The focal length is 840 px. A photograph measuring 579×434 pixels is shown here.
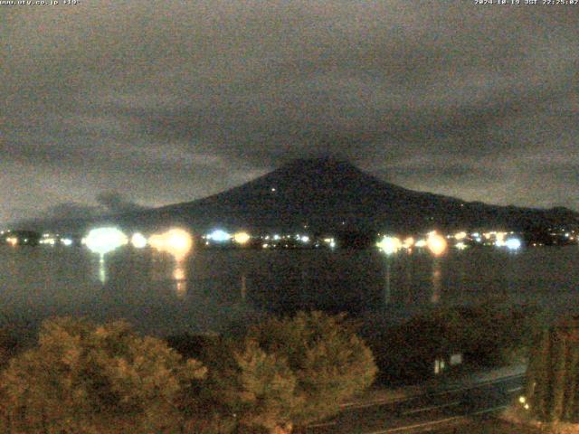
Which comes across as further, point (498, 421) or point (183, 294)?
point (183, 294)

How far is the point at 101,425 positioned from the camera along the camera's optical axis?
10.2 m

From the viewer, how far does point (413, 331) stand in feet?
74.9

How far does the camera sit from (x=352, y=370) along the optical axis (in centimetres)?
1190

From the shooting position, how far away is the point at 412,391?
16.3m

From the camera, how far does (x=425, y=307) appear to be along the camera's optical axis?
55.0 metres

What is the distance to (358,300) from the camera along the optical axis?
2596 inches

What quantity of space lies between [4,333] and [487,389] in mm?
9777

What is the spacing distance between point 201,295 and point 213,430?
200ft

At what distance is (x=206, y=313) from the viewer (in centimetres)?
5375

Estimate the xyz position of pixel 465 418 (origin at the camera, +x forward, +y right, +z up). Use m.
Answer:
(13.69, 2.86, -3.28)

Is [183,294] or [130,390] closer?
[130,390]

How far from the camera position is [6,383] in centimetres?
1063

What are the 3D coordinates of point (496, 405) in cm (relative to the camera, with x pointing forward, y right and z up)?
(1480, 364, -332)

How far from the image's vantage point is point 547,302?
56.5m

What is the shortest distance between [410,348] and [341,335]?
29.3 ft

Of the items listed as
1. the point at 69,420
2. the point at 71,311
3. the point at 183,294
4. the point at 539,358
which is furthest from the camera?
the point at 183,294

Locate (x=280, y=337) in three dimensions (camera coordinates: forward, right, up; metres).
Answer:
(12.70, -0.14, -1.82)

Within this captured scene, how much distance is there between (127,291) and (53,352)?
217 ft

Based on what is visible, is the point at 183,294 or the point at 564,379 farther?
the point at 183,294

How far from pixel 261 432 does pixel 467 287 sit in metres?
69.6

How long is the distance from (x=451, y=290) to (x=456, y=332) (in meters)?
54.6

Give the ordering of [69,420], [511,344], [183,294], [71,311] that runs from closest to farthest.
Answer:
[69,420], [511,344], [71,311], [183,294]
